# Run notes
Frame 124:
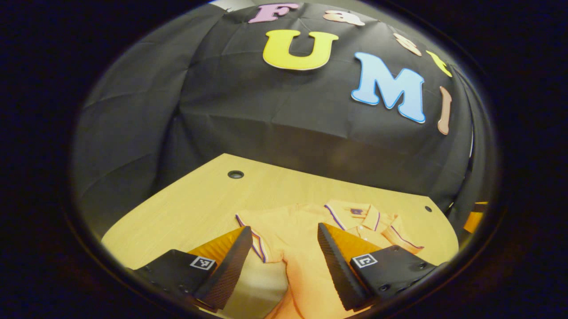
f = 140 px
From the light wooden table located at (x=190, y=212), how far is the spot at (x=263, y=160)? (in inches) 16.5 inches
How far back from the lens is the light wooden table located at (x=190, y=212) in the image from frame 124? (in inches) 10.4 inches
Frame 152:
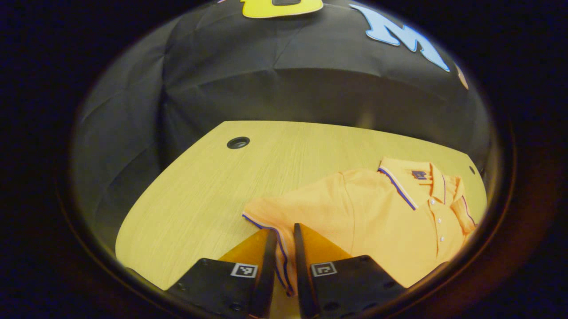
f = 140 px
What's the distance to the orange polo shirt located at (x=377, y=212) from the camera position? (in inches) 6.3 inches
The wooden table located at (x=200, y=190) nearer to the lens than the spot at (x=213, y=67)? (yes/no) Yes
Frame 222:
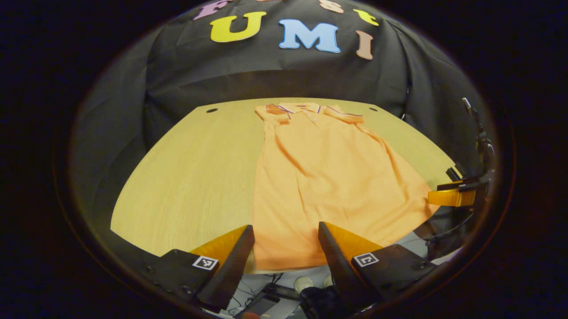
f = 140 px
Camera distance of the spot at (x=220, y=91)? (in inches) 26.2 inches
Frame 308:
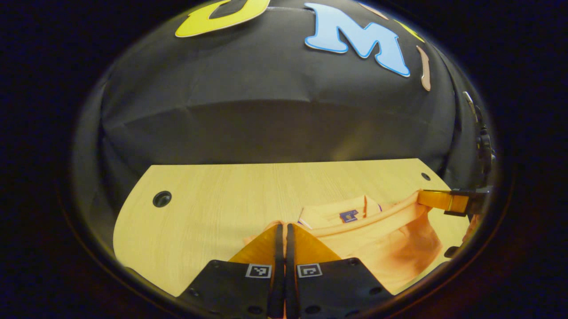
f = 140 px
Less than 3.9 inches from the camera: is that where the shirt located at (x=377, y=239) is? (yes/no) No
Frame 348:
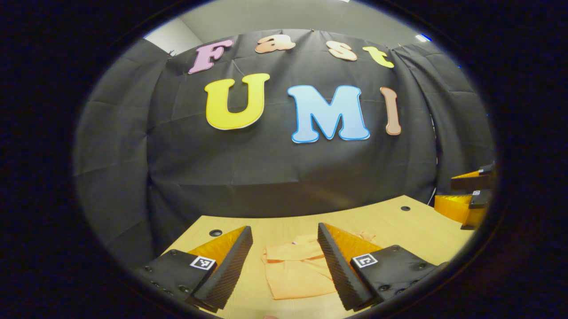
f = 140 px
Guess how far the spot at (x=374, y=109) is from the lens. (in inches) 22.9 inches
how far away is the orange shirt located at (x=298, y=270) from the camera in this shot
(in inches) 11.3 inches
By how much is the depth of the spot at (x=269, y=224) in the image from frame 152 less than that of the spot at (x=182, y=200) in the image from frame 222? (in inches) 1.1 inches
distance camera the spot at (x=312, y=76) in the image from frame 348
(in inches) 22.6 inches
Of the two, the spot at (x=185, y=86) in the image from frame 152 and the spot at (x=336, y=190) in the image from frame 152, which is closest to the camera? The spot at (x=336, y=190) in the image from frame 152
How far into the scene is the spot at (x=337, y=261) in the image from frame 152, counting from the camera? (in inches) 2.6 inches
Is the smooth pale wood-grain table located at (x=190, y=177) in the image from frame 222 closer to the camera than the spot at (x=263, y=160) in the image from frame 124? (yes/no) Yes
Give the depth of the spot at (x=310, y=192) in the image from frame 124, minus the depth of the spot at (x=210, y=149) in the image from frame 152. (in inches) 6.2 inches
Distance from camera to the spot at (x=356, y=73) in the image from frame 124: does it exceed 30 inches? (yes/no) No
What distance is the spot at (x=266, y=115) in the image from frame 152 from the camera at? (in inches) 17.6 inches
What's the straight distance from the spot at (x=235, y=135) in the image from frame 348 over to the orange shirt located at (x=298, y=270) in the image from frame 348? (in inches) 24.9 inches
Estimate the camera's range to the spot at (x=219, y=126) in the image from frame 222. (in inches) 16.0 inches
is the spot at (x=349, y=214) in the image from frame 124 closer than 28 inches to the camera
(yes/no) Yes
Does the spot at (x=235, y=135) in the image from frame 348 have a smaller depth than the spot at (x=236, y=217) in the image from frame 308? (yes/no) No
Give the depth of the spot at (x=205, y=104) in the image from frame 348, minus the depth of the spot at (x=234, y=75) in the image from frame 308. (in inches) 13.3 inches
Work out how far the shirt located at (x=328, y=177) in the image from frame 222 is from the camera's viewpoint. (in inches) 9.2 inches
